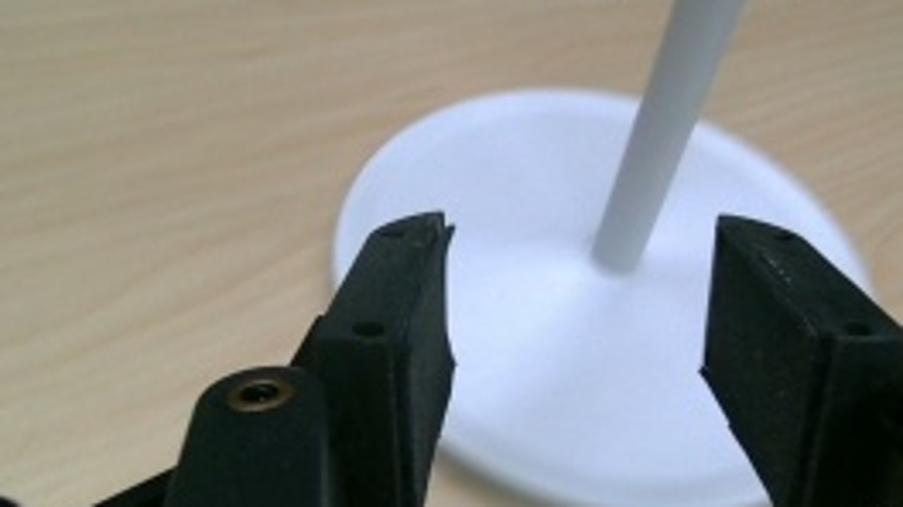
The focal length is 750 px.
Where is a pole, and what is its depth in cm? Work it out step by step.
Location: (675, 73)
Opposite edges: (661, 52), (715, 74)
Span in the image = sqrt((715 - 661)^2 + (74 - 52)^2) = 58 px
Physical span: about 1.7 cm
Distance from the camera = focal length * physical span / span in the image = 750 * 1.7 / 58 = 22.0 cm
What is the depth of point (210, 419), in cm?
7.0
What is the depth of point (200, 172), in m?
0.295
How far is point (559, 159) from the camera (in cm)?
31.9
